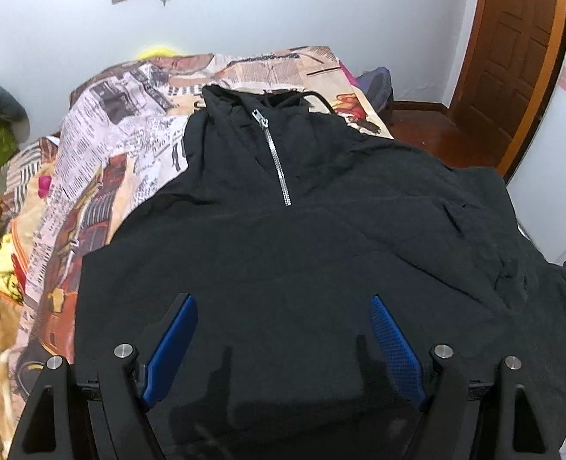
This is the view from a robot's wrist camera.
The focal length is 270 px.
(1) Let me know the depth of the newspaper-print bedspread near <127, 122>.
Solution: ~43 cm
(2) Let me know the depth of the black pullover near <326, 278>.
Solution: ~20 cm
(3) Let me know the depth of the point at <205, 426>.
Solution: ~13 cm
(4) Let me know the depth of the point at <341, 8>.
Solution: ~106 cm
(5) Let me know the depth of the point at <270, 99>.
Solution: ~38 cm
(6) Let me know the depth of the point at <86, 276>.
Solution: ~24 cm
